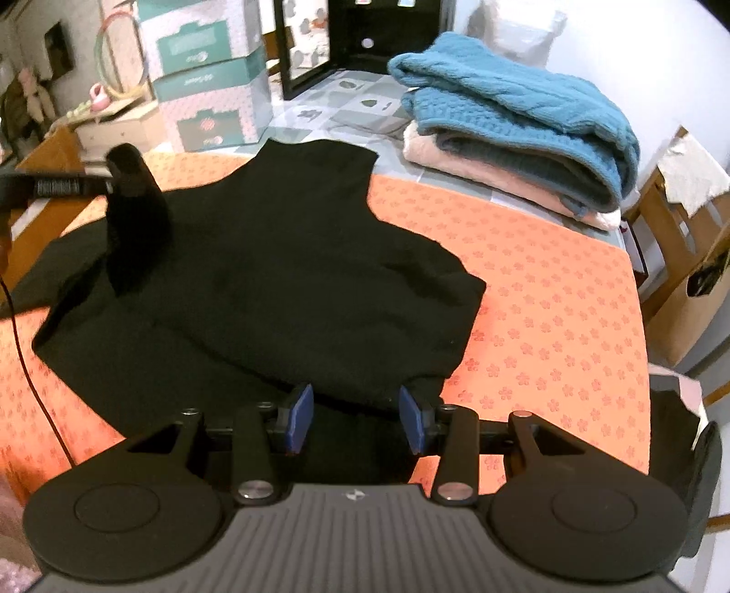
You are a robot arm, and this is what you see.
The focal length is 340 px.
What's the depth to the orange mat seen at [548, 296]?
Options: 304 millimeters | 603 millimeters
304 millimeters
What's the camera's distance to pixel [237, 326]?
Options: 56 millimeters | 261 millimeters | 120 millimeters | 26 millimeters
261 millimeters
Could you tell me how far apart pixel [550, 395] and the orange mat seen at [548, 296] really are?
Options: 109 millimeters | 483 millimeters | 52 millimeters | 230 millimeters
109 millimeters
